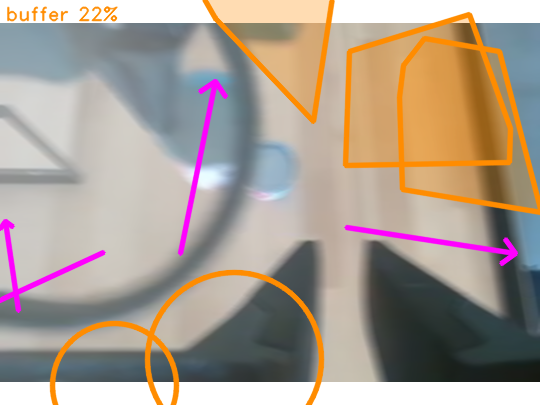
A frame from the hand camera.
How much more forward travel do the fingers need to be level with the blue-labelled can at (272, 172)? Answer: 39.0 centimetres.
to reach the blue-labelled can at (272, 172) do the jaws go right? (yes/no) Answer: No.
